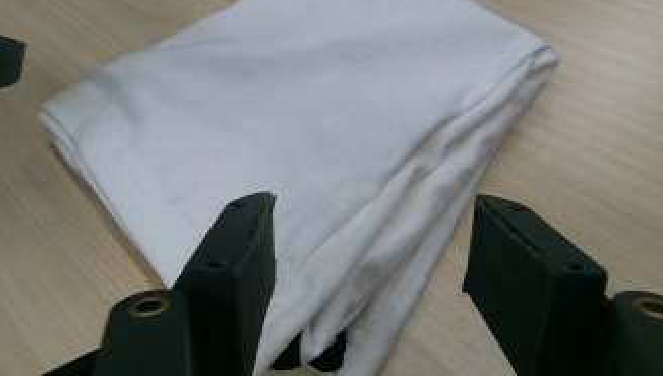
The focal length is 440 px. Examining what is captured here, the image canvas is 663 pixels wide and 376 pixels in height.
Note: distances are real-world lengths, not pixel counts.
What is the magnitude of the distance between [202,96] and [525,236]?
0.492ft

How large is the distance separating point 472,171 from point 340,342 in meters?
0.083

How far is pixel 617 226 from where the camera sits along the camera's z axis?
0.542ft

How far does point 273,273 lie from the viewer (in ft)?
0.328

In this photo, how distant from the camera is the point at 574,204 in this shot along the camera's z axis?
0.172 m

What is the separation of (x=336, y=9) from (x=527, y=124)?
10.2 centimetres

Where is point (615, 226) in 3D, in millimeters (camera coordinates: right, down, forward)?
(107, 15, 165)

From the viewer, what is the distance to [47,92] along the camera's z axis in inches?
9.26

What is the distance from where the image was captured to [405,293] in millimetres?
151

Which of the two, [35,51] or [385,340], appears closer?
[385,340]

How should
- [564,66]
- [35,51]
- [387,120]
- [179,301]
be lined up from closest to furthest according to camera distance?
[179,301] → [387,120] → [564,66] → [35,51]

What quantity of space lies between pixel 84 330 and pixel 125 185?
54mm

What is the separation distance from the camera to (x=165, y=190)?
16.5 centimetres

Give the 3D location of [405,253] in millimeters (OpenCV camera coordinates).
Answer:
(25, 22, 151)

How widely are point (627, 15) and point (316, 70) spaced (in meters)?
0.173

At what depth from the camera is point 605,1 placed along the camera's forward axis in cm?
24.1

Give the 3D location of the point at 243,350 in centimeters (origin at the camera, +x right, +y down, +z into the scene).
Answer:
(-1.4, 2.7, 7.2)

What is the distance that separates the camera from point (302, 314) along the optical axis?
0.125 meters

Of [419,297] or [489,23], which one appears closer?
[419,297]

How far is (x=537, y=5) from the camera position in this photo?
0.244 meters

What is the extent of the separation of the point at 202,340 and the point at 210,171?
0.351 ft

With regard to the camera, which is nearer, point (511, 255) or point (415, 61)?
point (511, 255)

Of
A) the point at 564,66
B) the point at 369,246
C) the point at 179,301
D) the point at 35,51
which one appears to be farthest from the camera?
the point at 35,51
